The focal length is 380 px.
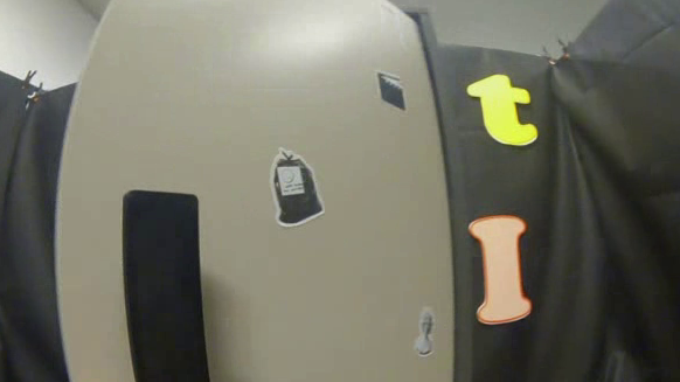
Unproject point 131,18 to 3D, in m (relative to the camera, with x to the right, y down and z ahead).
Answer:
(-0.106, -0.114, 0.158)

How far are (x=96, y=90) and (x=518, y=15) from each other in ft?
4.965

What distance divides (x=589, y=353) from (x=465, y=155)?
2.456 feet

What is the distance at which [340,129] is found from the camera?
274 millimetres

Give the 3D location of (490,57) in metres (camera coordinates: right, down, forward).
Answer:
(0.490, -0.532, 1.116)

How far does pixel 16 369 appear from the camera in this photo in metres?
0.607

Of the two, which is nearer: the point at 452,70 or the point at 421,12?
the point at 421,12

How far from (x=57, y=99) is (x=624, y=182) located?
1.643 metres

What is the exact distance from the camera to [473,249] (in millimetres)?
915

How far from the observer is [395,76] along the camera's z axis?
37.0 cm

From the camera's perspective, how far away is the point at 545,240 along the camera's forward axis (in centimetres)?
95.8

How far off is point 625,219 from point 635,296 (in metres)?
0.230

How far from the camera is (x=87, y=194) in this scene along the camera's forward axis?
0.127 m

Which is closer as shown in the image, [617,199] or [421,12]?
[421,12]

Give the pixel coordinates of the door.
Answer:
(302, 291)

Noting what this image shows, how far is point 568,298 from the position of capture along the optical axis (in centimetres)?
89.8

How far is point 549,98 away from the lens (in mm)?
1089
